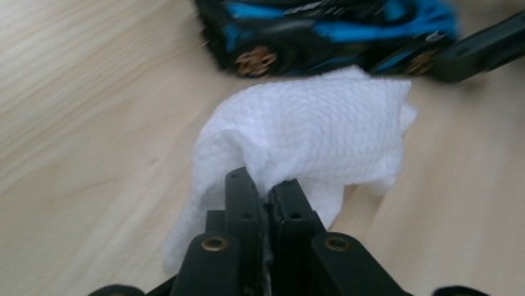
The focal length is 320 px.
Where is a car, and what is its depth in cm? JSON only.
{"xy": [269, 37], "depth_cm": 13.0}
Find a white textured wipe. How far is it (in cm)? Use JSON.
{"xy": [312, 129], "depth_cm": 10.0}
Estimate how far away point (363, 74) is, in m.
0.153
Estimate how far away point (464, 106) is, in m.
0.167
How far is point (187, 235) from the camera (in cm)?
9.9
